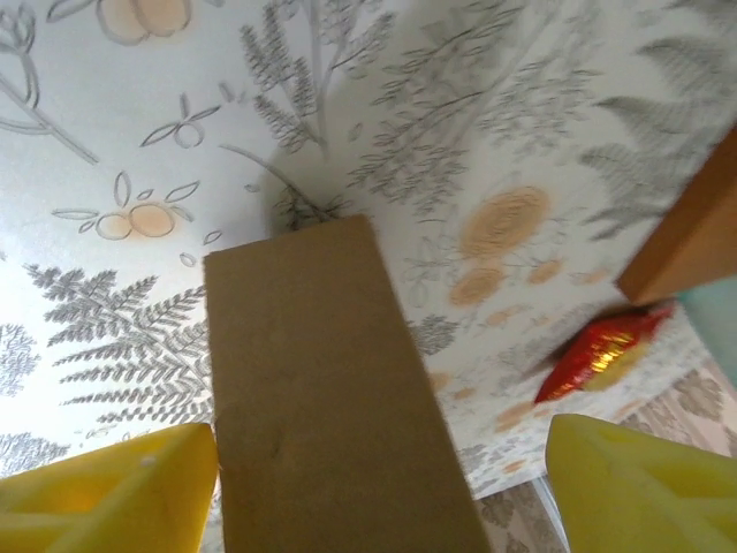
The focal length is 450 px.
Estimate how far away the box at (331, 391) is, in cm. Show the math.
Actual size ≈ 4.6 cm
Endpoints: (216, 401), (429, 384)
Size in the image = √((429 − 216)² + (401 − 384)²) = 214 px
Depth = focal length × actual size / size in the image = 450 × 4.6 / 214 = 9.7 cm
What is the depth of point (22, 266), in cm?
12.5
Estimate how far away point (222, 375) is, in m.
0.100
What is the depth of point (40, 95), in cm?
9.4
